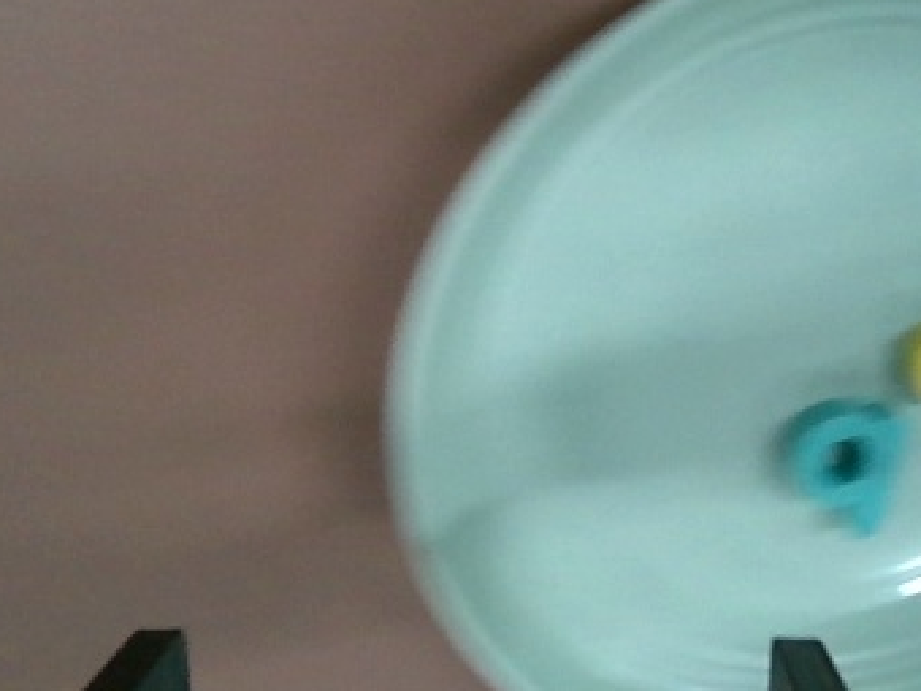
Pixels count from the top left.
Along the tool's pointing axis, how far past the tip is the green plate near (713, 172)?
That'd be 60 millimetres.

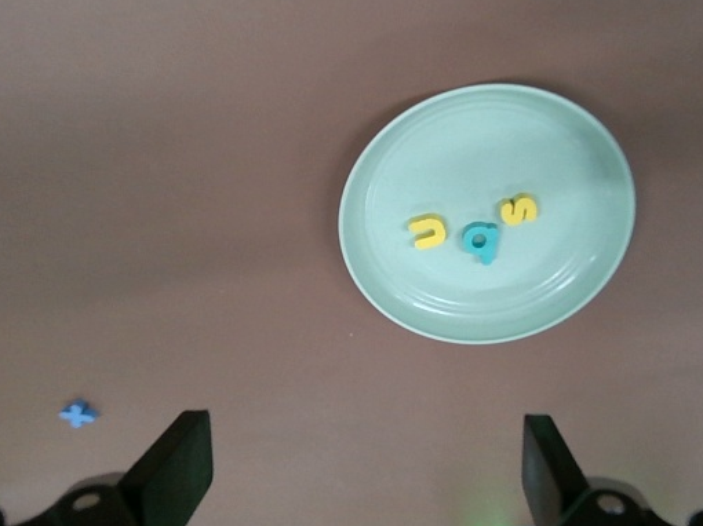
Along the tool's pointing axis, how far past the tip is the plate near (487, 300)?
That'd be 247 millimetres.

